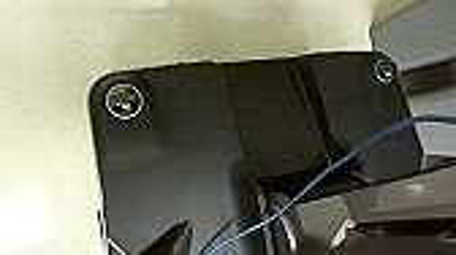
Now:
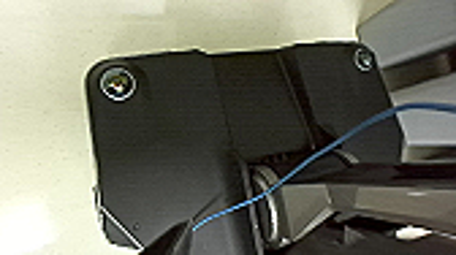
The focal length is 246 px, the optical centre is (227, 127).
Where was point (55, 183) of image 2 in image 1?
[56, 194]
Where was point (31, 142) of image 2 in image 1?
[30, 151]
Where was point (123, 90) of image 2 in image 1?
[131, 109]
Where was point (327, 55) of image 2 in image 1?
[345, 65]
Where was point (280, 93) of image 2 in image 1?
[295, 106]
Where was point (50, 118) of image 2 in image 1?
[49, 125]
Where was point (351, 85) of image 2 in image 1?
[370, 98]
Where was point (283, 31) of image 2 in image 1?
[294, 32]
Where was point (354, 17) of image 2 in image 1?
[367, 19]
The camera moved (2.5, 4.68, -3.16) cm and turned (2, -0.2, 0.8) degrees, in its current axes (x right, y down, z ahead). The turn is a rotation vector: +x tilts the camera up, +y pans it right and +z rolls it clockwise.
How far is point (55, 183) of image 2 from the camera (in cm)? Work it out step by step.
Match in image 1: (56, 194)
Lens distortion: small
Corrected for the turn = (56, 194) rotated by (-2, 0.2, -0.8) degrees = (57, 206)
Disparity in y = 206 - 183 = 23 px
Pixels from centre = 206 - 127 = 79 px
Depth = (focal length · move down - pixels from centre · move ahead) / disparity = (246 · 4.68 - 79 · (-3.16)) / 23 = (1151.28 - (-249.64)) / 23 = 1400.92 / 23 = 60.9 cm
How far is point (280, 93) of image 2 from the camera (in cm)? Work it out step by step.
Match in image 1: (295, 106)
Lens distortion: small
Corrected for the turn = (295, 106) rotated by (-2, 0.2, -0.8) degrees = (296, 114)
Disparity in y = 114 - 93 = 21 px
Pixels from centre = 114 - 127 = -13 px
Depth = (focal length · move down - pixels from centre · move ahead) / disparity = (246 · 4.68 - (-13) · (-3.16)) / 21 = (1151.28 - 41.08) / 21 = 1110.2 / 21 = 52.9 cm
